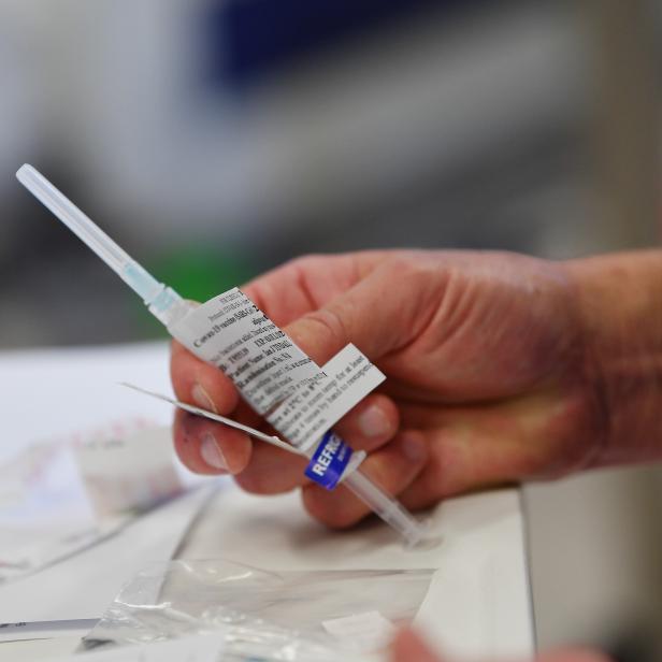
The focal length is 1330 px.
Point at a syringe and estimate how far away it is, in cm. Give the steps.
Location: (174, 313)
Edge pixels: (19, 168), (419, 538)
Size in the image = √((419 − 19)² + (538 − 168)²) = 545 px
Actual size ≈ 14.1 cm
Distance = focal length × actual size ÷ size in the image = 1330 × 14.1 ÷ 545 = 34.4 cm
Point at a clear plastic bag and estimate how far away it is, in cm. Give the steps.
Location: (263, 607)
Edge pixels: (105, 614), (418, 607)
Size in the image = √((418 − 105)² + (614 − 607)²) = 313 px
Actual size ≈ 8.0 cm
Distance = focal length × actual size ÷ size in the image = 1330 × 8.0 ÷ 313 = 34.0 cm
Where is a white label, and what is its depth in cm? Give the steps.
Location: (276, 368)
Edge pixels: (186, 316), (349, 408)
Size in the image = √((349 − 186)² + (408 − 316)²) = 187 px
Actual size ≈ 4.9 cm
Distance = focal length × actual size ÷ size in the image = 1330 × 4.9 ÷ 187 = 34.9 cm
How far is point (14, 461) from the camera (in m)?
0.466
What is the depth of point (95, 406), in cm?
50.8
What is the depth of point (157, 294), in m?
0.344
